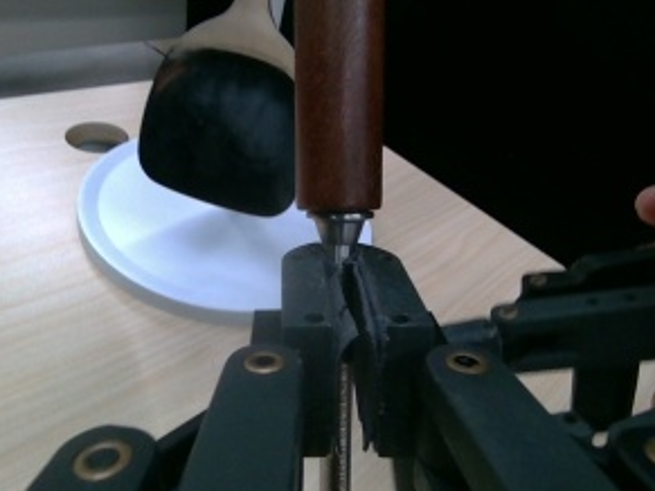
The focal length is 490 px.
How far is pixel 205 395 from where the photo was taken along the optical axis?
0.24 meters

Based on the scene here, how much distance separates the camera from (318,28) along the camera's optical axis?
100 millimetres

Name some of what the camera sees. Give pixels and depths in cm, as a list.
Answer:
- handle (338,97): 10.0 cm

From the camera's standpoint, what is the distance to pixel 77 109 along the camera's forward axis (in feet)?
1.35

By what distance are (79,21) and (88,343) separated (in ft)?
4.80

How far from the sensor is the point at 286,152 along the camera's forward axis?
0.842 feet

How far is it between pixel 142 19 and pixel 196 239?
149.6 cm

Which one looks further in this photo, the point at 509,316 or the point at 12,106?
the point at 12,106

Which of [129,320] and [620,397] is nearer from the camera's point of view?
[620,397]

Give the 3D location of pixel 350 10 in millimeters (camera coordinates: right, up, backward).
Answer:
(4, 48, -100)

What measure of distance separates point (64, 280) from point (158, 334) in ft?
0.22

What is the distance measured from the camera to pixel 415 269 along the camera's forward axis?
364 mm

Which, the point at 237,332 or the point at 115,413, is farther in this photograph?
the point at 237,332

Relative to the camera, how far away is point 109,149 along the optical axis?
0.38m

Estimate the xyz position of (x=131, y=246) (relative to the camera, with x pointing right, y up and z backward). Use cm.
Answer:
(-12.0, -0.1, -29.0)

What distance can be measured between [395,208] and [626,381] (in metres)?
0.29

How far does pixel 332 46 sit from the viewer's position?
0.10 m

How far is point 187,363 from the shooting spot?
0.25 metres
